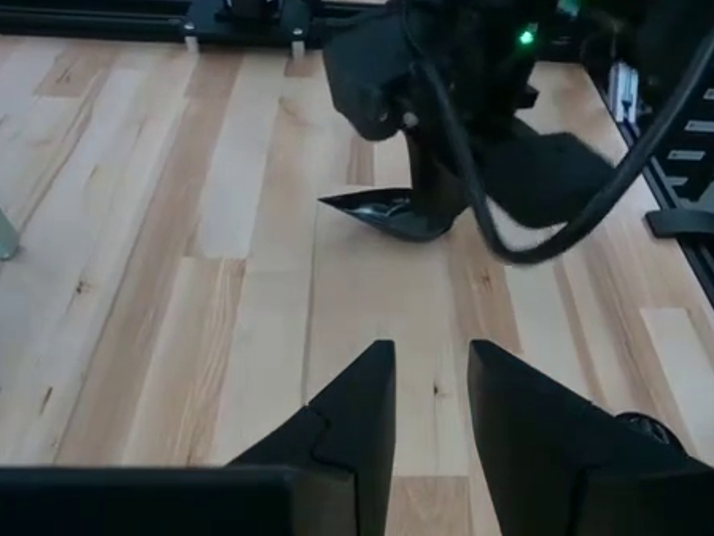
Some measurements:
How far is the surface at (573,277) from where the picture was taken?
approx. 13.9 in
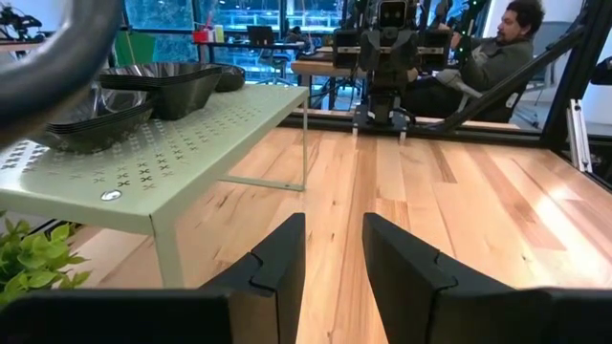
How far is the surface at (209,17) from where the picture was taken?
approx. 179.1 in
